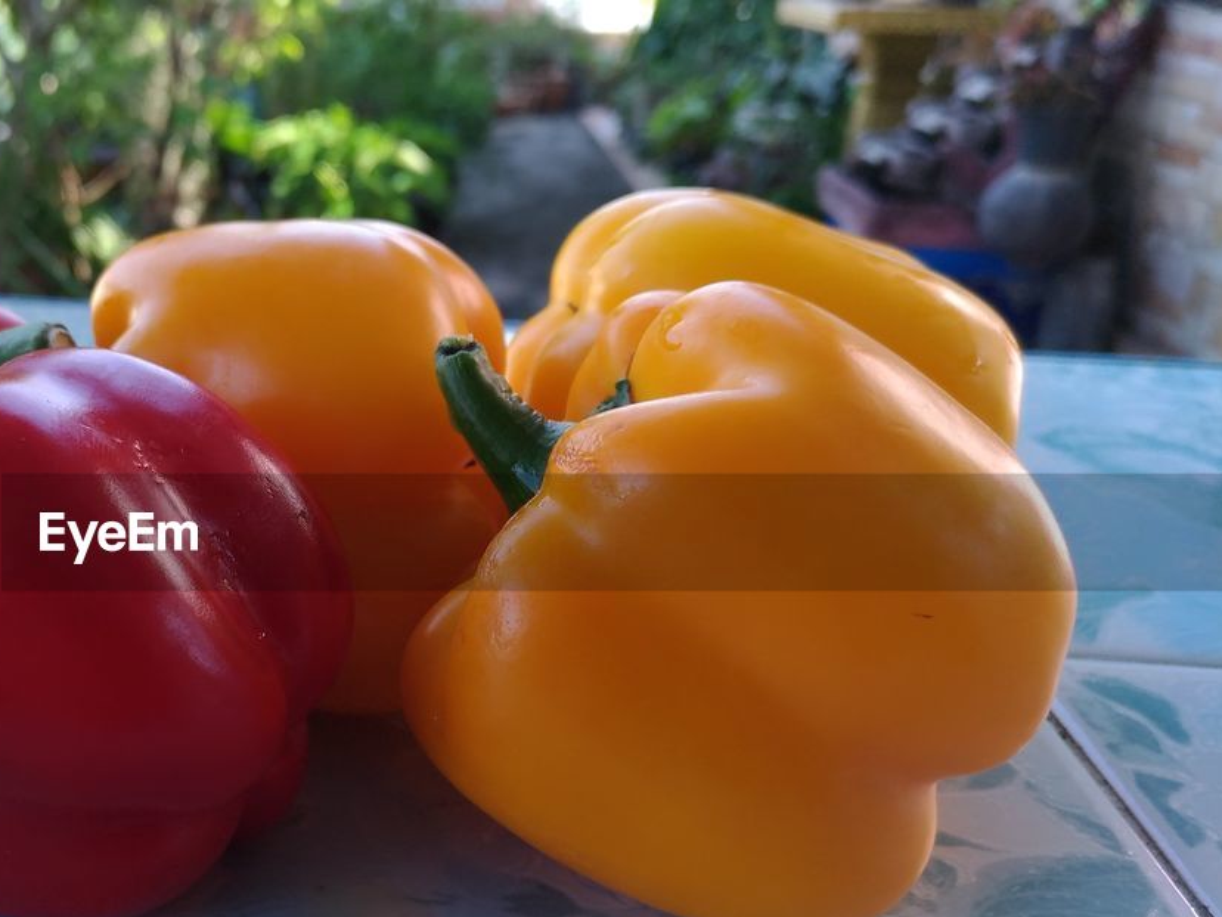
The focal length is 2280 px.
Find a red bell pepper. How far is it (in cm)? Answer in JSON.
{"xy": [59, 651], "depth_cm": 29.0}
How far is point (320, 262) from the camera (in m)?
0.361
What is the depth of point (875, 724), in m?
0.292
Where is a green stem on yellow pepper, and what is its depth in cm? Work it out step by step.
Position in the image: (495, 421)
Endpoints: (444, 338), (539, 489)
Apparent size = √((539 − 444)² + (489 − 338)²) = 178 px
True size ≈ 2.5 cm
Distance from the camera = focal length × true size ÷ apparent size = 2280 × 2.5 ÷ 178 = 32.0 cm
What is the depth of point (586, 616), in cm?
29.9
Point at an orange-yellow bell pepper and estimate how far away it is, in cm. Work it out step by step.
Position in the image: (744, 617)
Endpoints: (461, 787), (1011, 452)
Apparent size = √((1011 − 461)² + (787 − 452)²) = 644 px
True size ≈ 8.4 cm
Distance from the camera = focal length × true size ÷ apparent size = 2280 × 8.4 ÷ 644 = 29.7 cm
